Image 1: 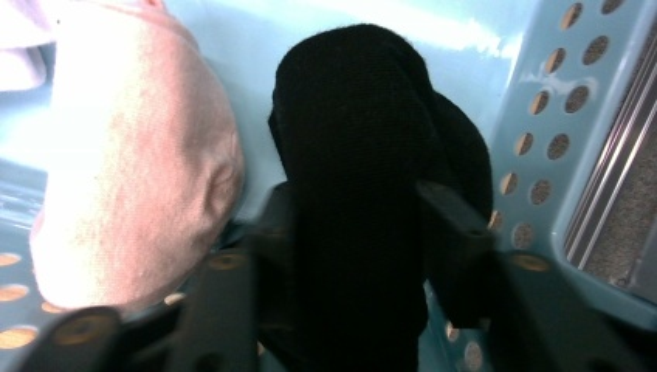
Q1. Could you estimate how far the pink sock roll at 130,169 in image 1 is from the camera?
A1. Around 8.7 centimetres.

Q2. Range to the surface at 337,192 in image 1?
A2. Around 8.8 centimetres.

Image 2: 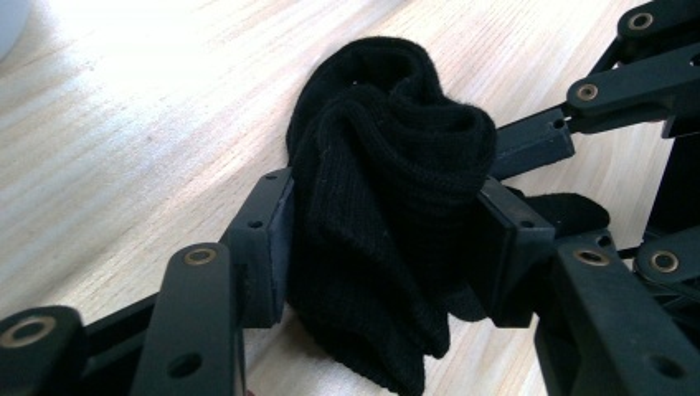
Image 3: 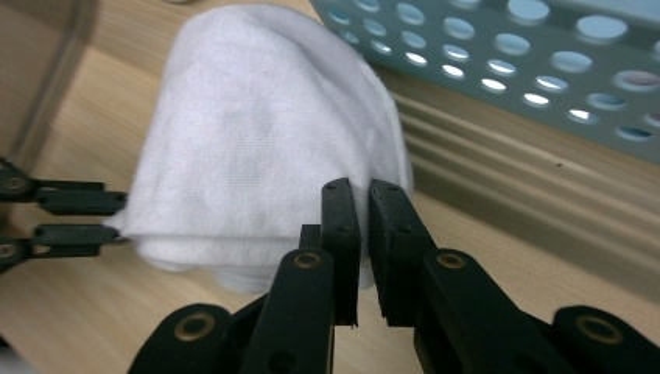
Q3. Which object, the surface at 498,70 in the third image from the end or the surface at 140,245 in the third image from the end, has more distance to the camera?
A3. The surface at 498,70 in the third image from the end.

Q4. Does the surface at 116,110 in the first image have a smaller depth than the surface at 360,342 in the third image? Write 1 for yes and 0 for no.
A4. 1

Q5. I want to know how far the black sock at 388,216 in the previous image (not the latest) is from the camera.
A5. Around 8.4 centimetres.

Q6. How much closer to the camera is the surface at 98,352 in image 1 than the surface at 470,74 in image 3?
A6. 7.1 centimetres.

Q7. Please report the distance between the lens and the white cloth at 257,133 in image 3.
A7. Around 10.1 centimetres.

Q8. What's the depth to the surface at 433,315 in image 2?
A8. Around 9.1 centimetres.

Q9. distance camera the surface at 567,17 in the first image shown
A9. Around 11.6 centimetres.

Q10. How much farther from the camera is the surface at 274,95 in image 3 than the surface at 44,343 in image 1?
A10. 5.1 centimetres.

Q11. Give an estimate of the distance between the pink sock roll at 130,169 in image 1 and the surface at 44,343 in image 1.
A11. Around 4.6 centimetres.

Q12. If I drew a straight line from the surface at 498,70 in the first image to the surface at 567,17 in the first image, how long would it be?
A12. Around 2.7 centimetres.

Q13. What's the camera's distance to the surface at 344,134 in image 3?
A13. Around 9.8 centimetres.

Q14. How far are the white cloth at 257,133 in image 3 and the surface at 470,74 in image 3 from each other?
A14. Around 7.8 centimetres.

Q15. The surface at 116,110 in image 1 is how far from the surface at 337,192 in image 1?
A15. Around 5.9 centimetres.

